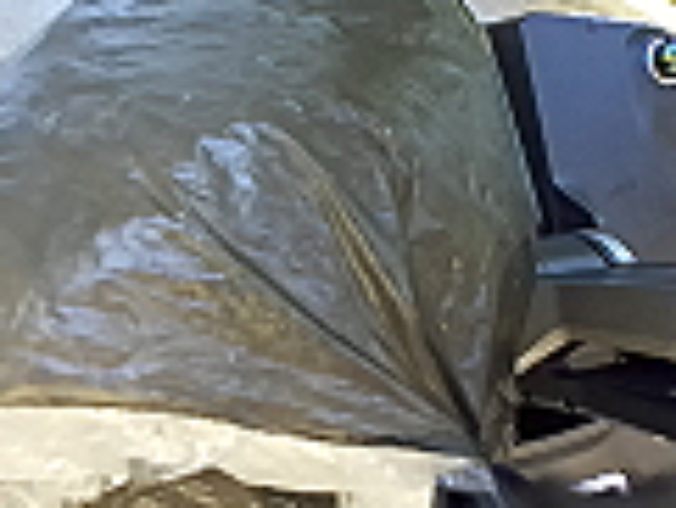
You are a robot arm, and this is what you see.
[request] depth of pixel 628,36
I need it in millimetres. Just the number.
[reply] 540
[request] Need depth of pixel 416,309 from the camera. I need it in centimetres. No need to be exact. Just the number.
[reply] 14
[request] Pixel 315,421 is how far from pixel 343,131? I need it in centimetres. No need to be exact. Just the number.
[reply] 9
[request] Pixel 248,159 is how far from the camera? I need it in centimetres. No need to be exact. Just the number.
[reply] 15
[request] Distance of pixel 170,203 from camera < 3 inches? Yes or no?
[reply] no
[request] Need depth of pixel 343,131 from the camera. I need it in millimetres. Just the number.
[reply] 164
